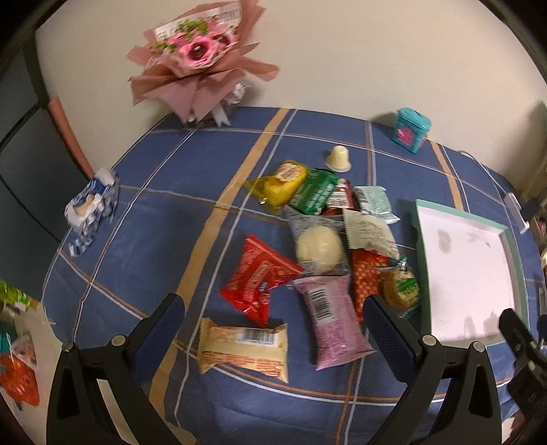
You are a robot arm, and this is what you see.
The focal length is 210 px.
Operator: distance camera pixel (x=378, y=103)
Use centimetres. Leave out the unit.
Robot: 41.8
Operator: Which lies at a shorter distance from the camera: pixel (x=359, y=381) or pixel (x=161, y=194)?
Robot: pixel (x=359, y=381)
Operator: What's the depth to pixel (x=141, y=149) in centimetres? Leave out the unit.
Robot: 46.6
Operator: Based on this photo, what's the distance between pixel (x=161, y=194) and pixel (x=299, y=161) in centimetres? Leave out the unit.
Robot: 26.8
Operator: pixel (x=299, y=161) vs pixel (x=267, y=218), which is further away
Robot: pixel (x=299, y=161)
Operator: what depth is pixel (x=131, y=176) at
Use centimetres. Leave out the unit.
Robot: 40.3
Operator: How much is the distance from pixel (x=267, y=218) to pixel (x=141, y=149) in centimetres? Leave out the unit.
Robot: 44.6
